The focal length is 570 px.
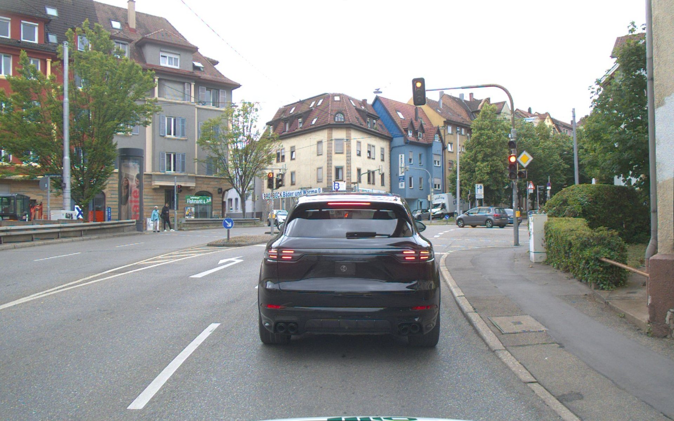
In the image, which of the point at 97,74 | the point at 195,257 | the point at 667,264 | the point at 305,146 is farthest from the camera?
the point at 305,146

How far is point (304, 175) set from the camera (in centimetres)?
7289

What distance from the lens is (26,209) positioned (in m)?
24.8

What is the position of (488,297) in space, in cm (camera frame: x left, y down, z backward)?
(-224, 133, -870)

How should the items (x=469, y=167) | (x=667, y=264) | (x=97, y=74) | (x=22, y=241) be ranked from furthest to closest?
(x=469, y=167) → (x=97, y=74) → (x=22, y=241) → (x=667, y=264)

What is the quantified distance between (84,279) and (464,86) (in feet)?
49.7

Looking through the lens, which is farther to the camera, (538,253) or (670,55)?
(538,253)

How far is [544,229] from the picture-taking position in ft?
42.2

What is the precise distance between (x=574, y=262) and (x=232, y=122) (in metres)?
51.3

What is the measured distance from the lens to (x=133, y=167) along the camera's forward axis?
33708 millimetres

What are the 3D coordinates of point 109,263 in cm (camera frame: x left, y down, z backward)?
(603, 140, -1465)

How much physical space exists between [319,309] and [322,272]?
0.41 m

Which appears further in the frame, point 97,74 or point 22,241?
point 97,74

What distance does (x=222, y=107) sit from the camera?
2269 inches

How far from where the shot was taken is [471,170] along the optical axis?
65423 millimetres

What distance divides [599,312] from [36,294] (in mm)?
8808

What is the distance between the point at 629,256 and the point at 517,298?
6.73 ft

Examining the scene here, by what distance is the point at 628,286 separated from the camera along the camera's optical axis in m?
8.56

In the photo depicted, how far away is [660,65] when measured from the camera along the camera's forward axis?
6413 mm

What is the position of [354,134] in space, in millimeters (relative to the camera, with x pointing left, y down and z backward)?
(-1537, -8658, -70520)

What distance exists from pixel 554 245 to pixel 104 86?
2323 centimetres

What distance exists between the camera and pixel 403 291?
18.5 ft
